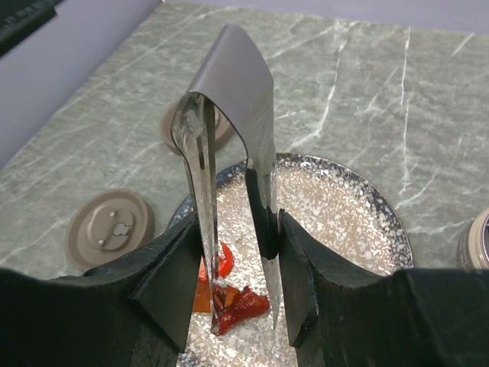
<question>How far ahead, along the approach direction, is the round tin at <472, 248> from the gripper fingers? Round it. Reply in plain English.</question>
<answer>Roughly 5 centimetres ahead of the tips.</answer>
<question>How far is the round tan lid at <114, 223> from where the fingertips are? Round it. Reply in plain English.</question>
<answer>About 29 centimetres straight-line.</answer>
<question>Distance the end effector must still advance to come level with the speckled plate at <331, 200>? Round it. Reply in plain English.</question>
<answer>It's 13 centimetres.</answer>
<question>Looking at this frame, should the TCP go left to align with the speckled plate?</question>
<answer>no</answer>
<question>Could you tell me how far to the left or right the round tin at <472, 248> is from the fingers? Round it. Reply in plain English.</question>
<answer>For the round tin at <472, 248>: 21 centimetres right.</answer>
